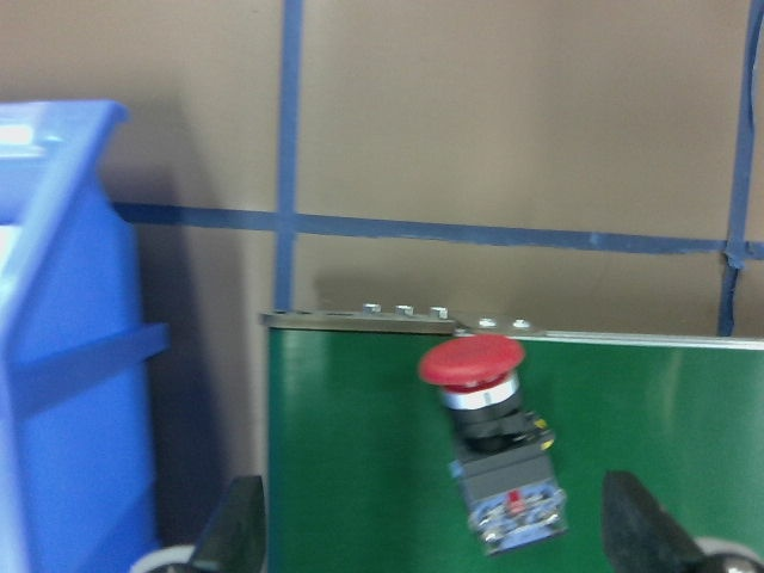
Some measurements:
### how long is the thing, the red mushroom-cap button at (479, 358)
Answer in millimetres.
roughly 44 mm

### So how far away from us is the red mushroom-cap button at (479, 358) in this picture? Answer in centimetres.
roughly 22.9 cm

